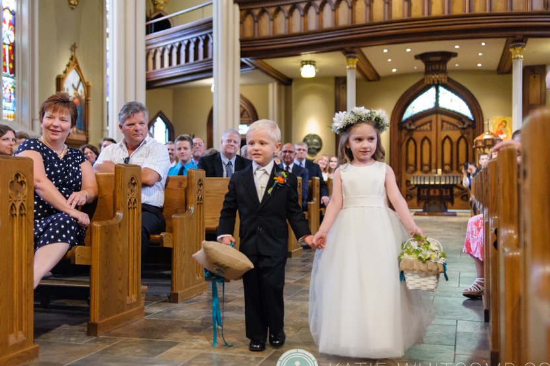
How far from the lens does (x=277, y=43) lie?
12.1 m

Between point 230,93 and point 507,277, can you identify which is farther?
point 230,93

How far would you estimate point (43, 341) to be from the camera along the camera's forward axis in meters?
3.11

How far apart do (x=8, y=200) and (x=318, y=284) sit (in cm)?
162

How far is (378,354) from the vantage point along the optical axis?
273 centimetres

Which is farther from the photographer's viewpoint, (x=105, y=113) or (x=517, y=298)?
(x=105, y=113)

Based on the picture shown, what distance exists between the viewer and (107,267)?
3397 mm

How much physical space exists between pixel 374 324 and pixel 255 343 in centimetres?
65

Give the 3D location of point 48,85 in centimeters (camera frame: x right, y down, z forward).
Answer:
(-538, -230, 1315)

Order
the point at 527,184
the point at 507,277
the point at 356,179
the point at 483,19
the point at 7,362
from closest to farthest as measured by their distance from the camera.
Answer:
the point at 527,184 → the point at 507,277 → the point at 7,362 → the point at 356,179 → the point at 483,19

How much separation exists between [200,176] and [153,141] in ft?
1.63

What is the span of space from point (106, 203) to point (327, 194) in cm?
534

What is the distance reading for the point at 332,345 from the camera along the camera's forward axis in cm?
279

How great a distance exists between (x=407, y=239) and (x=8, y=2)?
38.7 feet

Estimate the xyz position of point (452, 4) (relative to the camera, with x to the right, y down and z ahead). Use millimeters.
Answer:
(3395, -3410, 10866)

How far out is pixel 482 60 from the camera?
13810mm

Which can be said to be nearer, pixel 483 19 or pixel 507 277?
pixel 507 277

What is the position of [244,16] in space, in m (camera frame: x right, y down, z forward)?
(-0.68, -3.64, 12.29)

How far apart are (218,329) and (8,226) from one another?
140 cm

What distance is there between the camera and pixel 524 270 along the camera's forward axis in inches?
44.7

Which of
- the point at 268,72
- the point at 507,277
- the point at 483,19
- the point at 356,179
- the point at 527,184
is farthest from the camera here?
the point at 268,72

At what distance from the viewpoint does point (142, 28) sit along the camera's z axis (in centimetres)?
946

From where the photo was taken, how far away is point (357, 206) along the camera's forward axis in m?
3.02
